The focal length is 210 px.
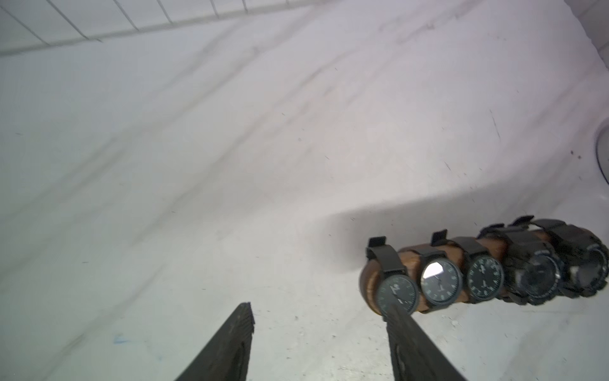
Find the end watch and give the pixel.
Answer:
[397,294]

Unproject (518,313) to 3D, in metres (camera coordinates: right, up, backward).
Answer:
(0.200, -0.112, -0.207)

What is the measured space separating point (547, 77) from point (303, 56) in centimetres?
22.5

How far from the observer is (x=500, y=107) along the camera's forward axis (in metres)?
0.19

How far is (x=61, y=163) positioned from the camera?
15.2 cm

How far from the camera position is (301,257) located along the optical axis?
178 millimetres

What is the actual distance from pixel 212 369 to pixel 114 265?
156 mm

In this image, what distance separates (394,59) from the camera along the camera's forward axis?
177mm

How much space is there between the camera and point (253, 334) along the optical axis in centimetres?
17.8

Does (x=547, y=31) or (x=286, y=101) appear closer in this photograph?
(x=286, y=101)

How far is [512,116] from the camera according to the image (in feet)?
0.64

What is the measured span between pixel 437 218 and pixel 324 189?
0.347 feet

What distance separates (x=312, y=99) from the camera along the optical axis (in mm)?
171

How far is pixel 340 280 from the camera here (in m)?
0.18

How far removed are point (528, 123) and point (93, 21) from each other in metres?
0.36

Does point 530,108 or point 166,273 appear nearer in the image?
point 166,273

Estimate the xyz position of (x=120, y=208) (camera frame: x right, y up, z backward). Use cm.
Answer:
(-14.3, -1.2, -15.9)

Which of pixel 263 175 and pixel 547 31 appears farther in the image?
pixel 547 31
